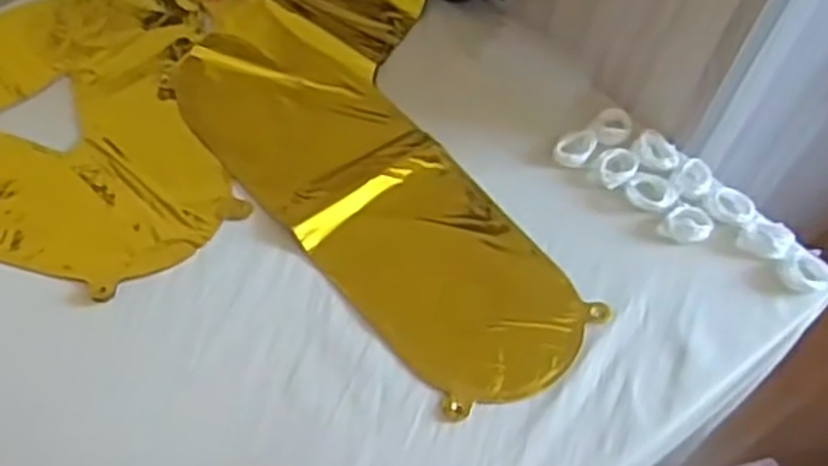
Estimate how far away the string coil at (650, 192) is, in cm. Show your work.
Endpoints: (623, 193), (678, 193)
True size ≈ 3.7 cm
Apparent size = 678 - 623 = 55 px
Focal length ≈ 840 px
Distance = focal length * true size / apparent size = 840 * 3.7 / 55 = 56.5 cm
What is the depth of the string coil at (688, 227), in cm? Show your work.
Endpoints: (658, 224), (714, 224)
True size ≈ 3.7 cm
Apparent size = 714 - 658 = 56 px
Distance = focal length * true size / apparent size = 840 * 3.7 / 56 = 55.5 cm
